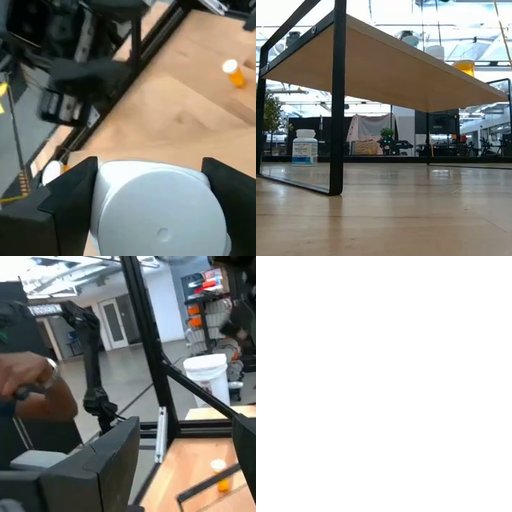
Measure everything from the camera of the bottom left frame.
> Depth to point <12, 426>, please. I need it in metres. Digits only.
2.049
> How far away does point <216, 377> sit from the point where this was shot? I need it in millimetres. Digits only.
2200
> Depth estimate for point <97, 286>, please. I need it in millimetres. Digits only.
5028
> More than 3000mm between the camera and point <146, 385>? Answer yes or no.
yes
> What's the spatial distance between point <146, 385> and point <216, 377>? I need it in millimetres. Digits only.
1728
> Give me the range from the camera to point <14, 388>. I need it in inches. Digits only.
15.0
